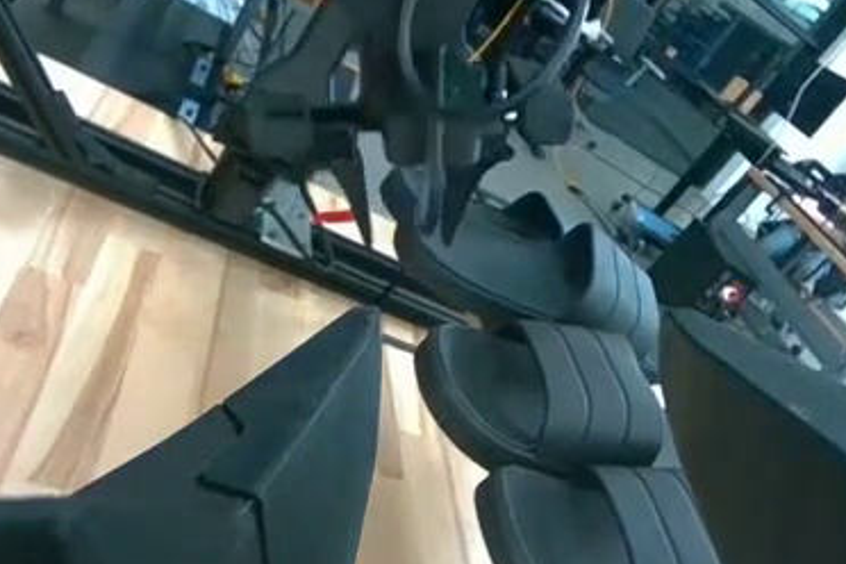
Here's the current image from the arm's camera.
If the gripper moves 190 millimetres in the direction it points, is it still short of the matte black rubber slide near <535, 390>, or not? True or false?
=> true
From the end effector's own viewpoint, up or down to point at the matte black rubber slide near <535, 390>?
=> down
